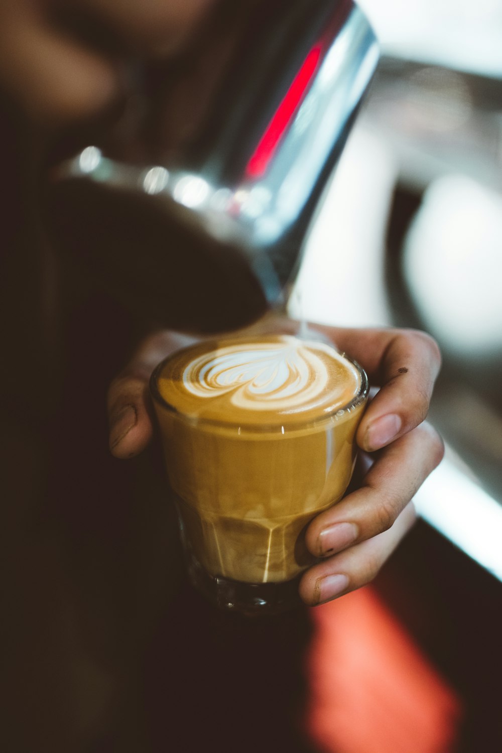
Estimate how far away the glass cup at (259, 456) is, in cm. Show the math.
Edges: (259, 334), (259, 613)
True span ≈ 10.5 cm
Apparent span = 613 − 334 = 279 px
Focal length ≈ 1060 px
Depth = focal length × true span / apparent span = 1060 × 10.5 / 279 = 39.9 cm
